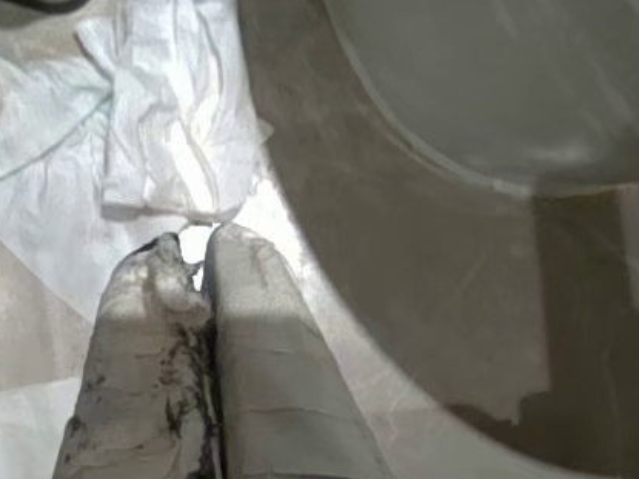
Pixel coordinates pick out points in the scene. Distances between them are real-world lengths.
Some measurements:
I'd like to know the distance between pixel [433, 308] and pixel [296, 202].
approximately 0.117 m
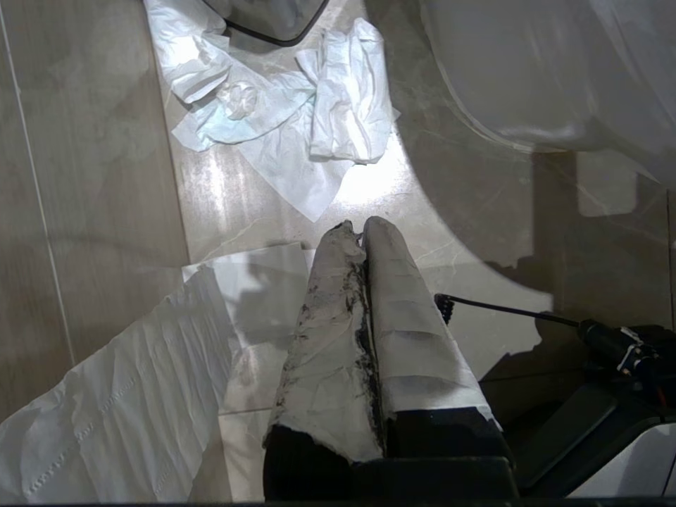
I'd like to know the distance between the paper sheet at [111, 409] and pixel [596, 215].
approximately 0.625 m
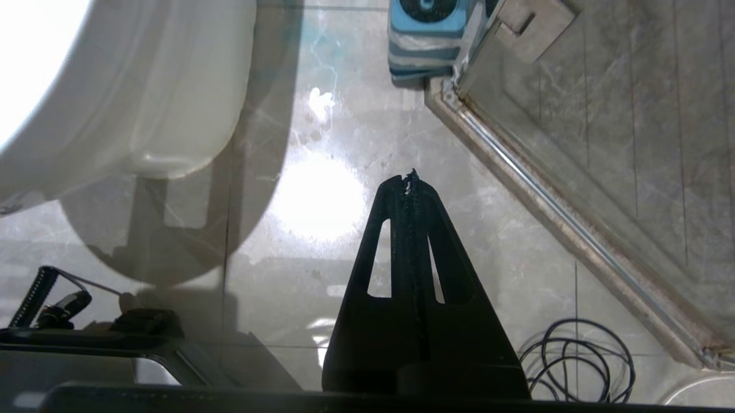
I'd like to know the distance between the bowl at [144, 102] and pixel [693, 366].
approximately 0.817 m
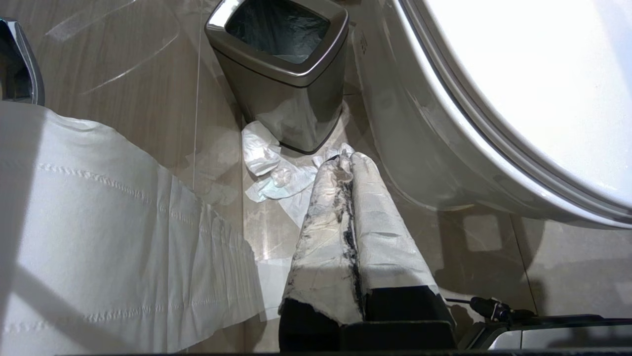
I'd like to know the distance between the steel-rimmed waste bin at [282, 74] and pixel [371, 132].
approximately 0.373 m
